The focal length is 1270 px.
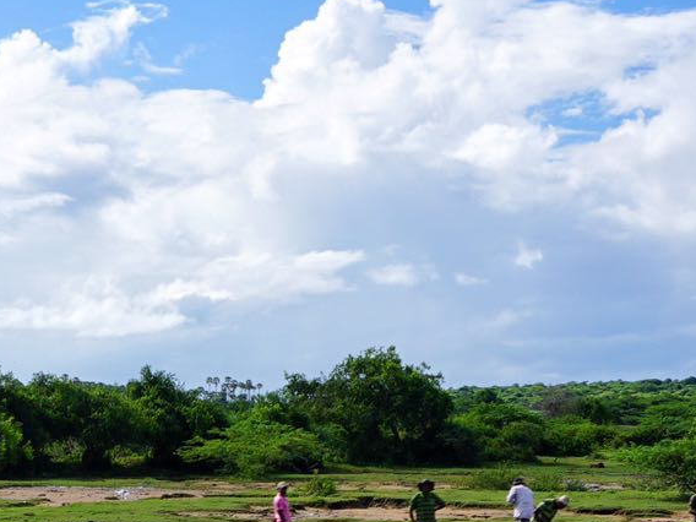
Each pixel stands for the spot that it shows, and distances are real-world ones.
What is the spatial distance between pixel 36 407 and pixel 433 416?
22.9 meters

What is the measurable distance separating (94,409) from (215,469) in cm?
748

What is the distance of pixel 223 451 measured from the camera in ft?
214

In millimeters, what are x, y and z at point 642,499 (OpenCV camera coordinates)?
(10153, 8276, 44369)

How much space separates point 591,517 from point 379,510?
789 centimetres

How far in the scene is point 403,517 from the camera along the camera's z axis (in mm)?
39668

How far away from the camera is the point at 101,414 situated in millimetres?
68522

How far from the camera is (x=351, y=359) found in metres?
76.2

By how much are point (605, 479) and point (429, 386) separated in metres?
19.8

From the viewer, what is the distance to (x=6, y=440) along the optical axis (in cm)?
3722

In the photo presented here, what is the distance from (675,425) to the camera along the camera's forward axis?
7510cm

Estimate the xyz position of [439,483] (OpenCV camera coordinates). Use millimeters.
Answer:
(4035, 9903, 56321)

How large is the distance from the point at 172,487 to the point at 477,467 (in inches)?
802

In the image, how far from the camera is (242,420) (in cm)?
7468

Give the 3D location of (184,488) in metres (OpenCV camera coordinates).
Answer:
(-7.32, 10.20, 56.01)

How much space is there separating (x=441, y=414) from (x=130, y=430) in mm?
18350

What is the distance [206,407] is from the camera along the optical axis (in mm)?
77842

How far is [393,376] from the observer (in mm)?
74292
